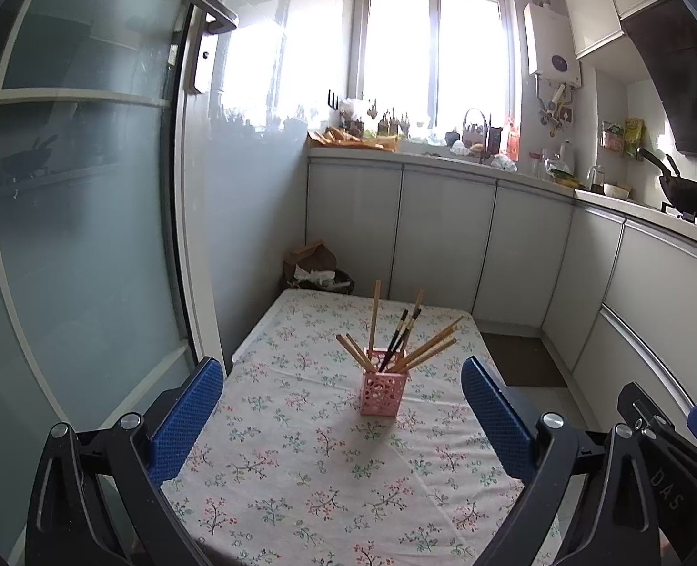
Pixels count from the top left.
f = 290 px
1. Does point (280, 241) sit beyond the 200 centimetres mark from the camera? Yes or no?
no
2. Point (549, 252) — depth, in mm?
1078 millimetres
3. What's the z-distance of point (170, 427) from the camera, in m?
0.066 metres
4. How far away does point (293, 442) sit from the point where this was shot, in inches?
16.0 inches
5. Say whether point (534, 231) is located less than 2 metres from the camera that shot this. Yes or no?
yes
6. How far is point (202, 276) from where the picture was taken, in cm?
43.0 centimetres
